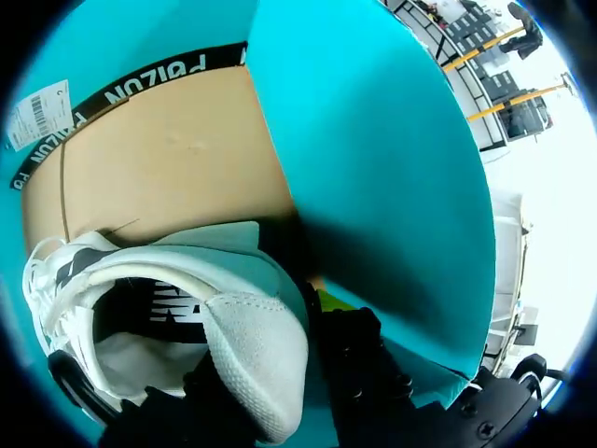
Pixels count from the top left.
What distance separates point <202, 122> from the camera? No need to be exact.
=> approximately 15 cm
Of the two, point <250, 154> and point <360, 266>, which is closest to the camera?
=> point <360, 266>
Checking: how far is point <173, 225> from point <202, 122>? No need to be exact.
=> approximately 10 cm
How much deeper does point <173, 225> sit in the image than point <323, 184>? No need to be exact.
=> approximately 2 cm
